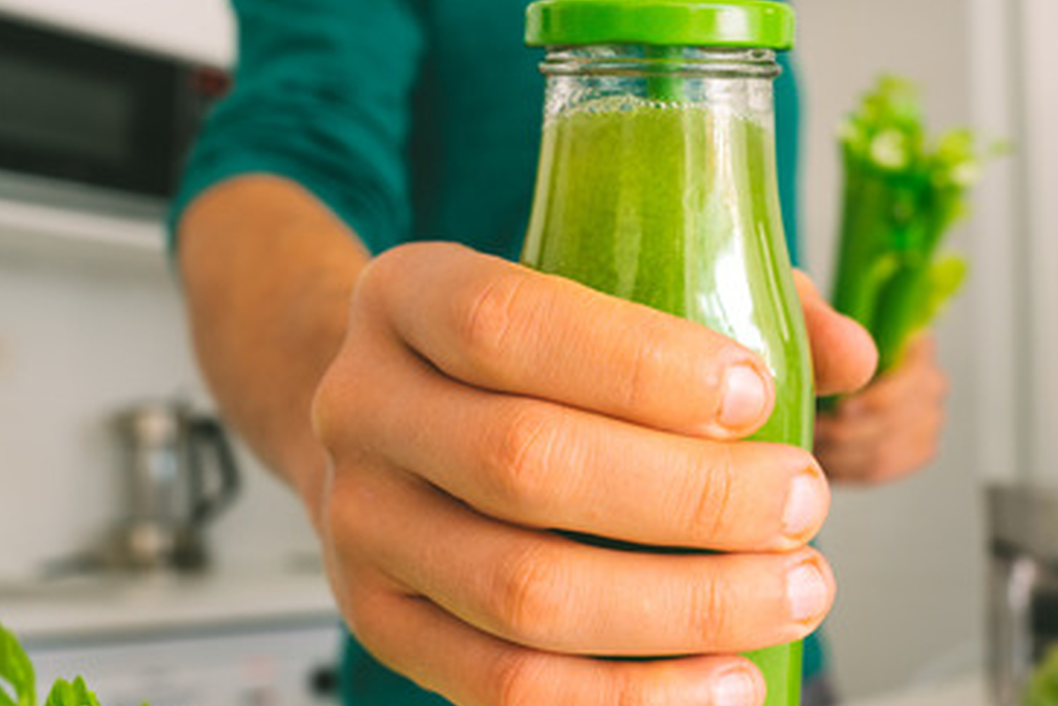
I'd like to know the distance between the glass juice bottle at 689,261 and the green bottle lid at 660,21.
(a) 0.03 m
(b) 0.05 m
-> (b) 0.05 m
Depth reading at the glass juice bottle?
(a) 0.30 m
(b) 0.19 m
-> (a) 0.30 m
